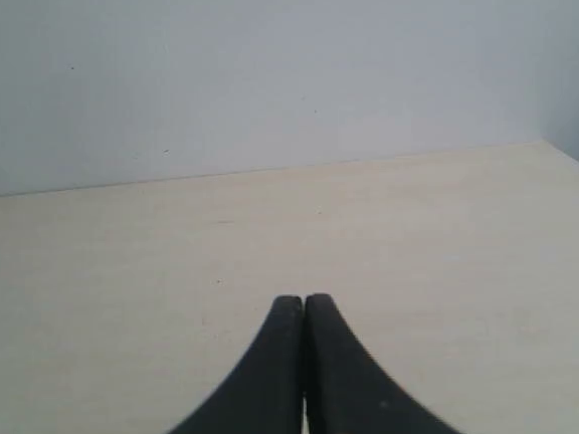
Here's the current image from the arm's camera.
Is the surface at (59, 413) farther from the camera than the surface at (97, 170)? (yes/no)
no
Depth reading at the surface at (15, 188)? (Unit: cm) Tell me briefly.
Maybe 65.1 centimetres.
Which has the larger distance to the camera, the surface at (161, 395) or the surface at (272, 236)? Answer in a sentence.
The surface at (272, 236) lies farther out.
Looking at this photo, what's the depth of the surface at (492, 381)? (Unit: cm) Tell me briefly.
34.1 centimetres, roughly.
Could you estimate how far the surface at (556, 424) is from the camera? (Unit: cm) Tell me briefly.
Close to 30.9 centimetres.
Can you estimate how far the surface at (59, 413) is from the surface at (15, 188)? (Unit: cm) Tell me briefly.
About 39.8 centimetres.
